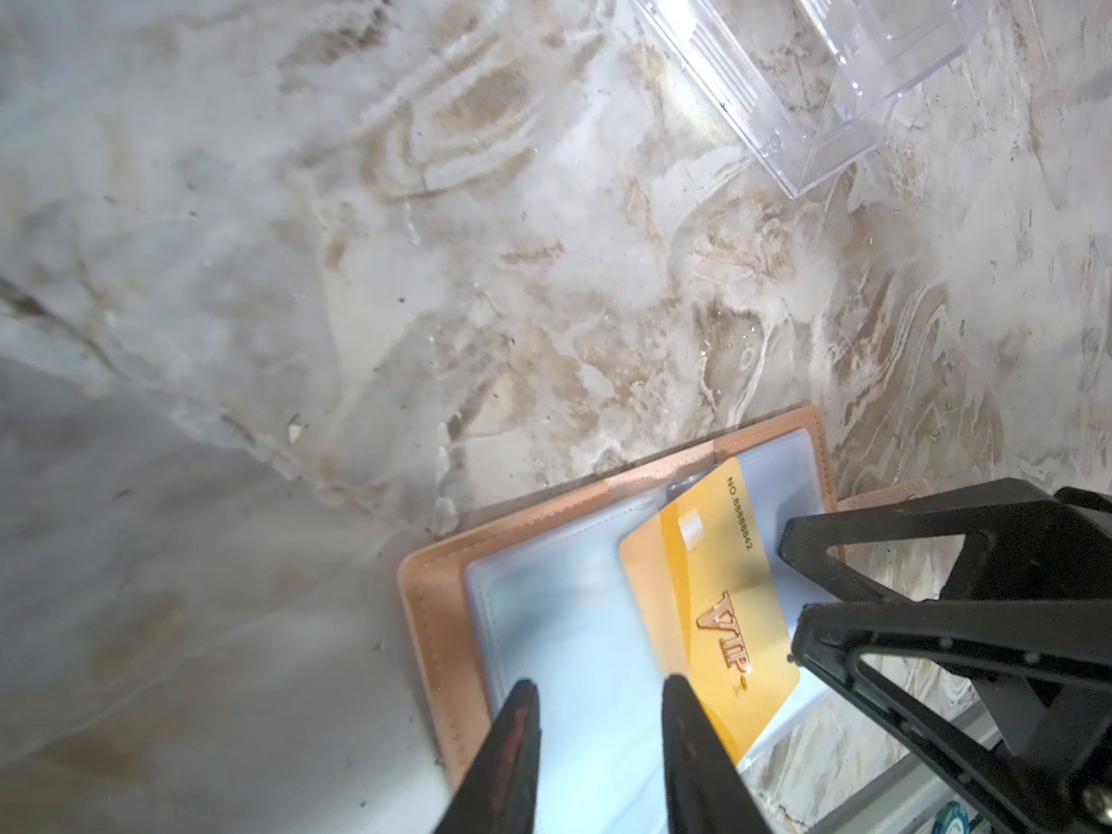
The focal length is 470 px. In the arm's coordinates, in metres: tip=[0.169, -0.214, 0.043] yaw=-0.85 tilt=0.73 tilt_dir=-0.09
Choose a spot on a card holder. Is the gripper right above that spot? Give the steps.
Card holder: pixel (439, 631)
Spot straight below the gripper: (527, 654)
Offset right in the picture ≈ -0.021 m
Offset up in the picture ≈ 0.008 m
Picture right, in the arm's axes = (cos(yaw), sin(yaw)) = (cos(-0.85), sin(-0.85)) = (0.660, -0.751)
Picture up, in the arm's axes = (-sin(yaw), cos(yaw)) = (0.751, 0.660)
Move = offset right · picture right + offset up · picture up = -0.021 · (0.660, -0.751) + 0.008 · (0.751, 0.660) = (-0.008, 0.021) m
Goal = tip + move = (0.169, -0.214) + (-0.008, 0.021) = (0.161, -0.193) m
Length of the move = √((-0.008)² + 0.021²) = 0.022 m
Lined up (within 0.02 m)? 0.022 ≥ 0.02, so no
